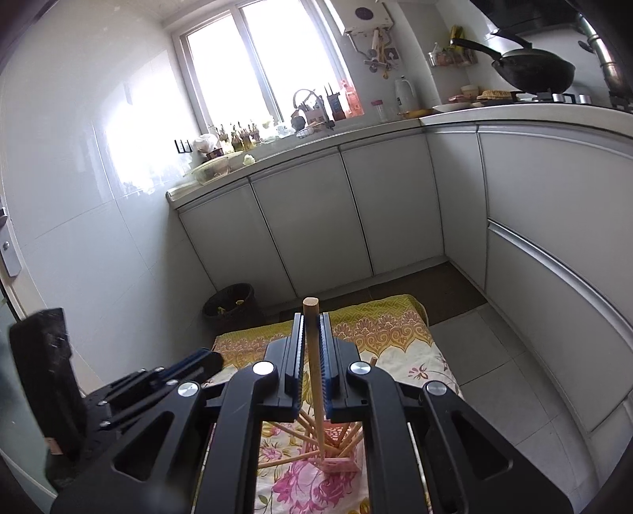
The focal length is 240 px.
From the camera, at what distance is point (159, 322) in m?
0.743

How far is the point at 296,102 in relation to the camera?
4.465 ft

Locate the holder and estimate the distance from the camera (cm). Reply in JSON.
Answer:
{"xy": [340, 461], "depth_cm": 24.8}

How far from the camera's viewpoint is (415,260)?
117.4 centimetres

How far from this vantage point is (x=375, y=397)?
0.210ft

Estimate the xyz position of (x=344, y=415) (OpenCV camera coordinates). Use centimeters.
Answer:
(1.0, 4.9, 6.6)

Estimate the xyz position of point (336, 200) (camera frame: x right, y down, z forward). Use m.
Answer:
(0.105, -0.265, 1.030)

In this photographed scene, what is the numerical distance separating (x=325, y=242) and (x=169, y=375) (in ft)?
3.272

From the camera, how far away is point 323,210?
1.050 m

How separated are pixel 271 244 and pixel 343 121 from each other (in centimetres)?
89.9

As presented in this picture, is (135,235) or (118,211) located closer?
(118,211)

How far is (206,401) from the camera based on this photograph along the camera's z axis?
6.7 centimetres

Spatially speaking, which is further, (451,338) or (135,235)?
(451,338)

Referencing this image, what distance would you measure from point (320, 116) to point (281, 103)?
1.061ft

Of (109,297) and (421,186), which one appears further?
(421,186)

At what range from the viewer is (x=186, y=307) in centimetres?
92.9

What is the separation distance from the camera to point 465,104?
795 millimetres

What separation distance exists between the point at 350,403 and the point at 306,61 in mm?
1839

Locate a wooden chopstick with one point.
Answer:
(315, 380)
